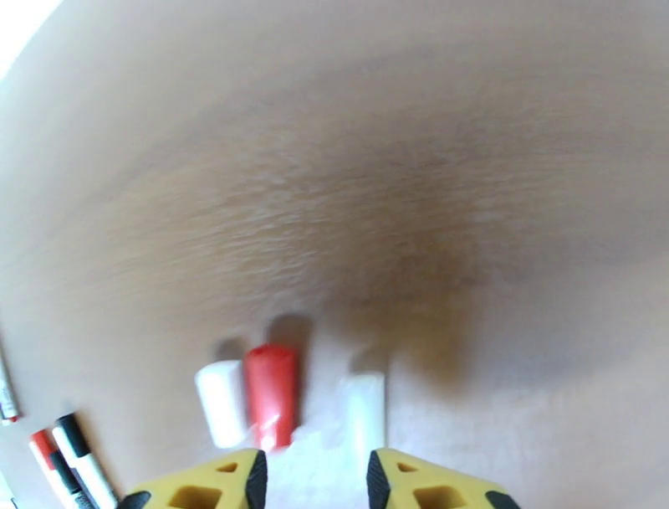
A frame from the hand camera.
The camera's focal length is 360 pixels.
Is the gripper's horizontal pixel coordinate larger or smaller than the white cap at 219,380's, when x is measured from the right edge of the camera image? Return JSON.
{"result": "smaller"}
If I nudge the white cap at 219,380 horizontally to decrease its separation from the gripper, does it move left or right? Return JSON.
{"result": "right"}
